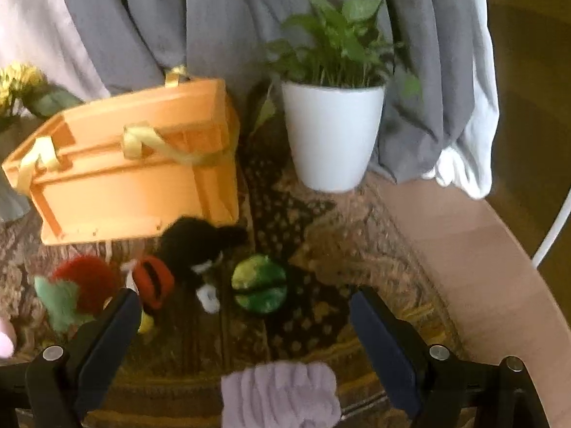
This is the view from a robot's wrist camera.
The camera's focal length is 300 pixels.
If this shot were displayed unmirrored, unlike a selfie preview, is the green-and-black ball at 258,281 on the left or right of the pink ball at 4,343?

right

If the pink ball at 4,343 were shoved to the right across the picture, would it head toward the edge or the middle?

the middle

